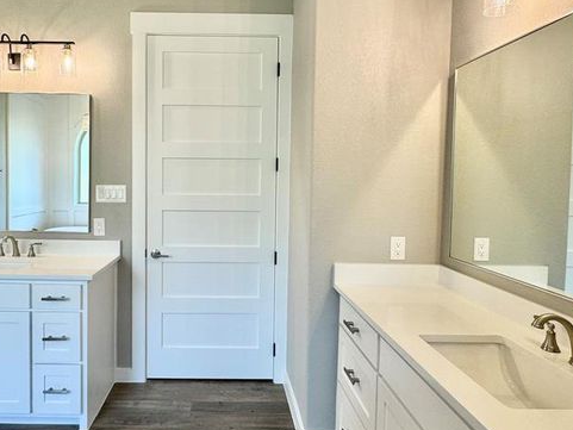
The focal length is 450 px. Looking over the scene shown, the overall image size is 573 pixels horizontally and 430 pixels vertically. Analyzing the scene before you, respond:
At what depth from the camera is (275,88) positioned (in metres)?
2.88

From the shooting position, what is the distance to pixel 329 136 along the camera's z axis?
220cm

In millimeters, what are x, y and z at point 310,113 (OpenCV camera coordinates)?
(109, -510, 2240)

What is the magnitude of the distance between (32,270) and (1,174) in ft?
2.72

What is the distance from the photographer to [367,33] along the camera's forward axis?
7.17 ft

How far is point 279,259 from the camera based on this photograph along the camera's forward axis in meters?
2.98

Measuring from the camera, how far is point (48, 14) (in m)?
2.64

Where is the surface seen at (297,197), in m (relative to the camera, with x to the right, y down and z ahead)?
(0.05, -0.11, 2.61)

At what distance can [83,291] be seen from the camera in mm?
2273

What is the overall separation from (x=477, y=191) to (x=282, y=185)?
3.96 feet

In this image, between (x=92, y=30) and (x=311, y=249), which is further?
(x=92, y=30)

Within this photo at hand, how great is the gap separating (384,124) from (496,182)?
1.86 feet

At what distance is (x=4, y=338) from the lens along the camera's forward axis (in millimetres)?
2231

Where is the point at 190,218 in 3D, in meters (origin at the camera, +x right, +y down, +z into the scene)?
(-0.65, 0.02, 2.90)

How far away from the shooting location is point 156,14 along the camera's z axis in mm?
2711

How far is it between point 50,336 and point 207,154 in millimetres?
1414

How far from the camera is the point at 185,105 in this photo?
281 cm

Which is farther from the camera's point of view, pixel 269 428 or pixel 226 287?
pixel 226 287

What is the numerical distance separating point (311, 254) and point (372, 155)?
1.87 ft

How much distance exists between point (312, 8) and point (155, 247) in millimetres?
1723

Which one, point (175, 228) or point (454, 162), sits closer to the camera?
point (454, 162)
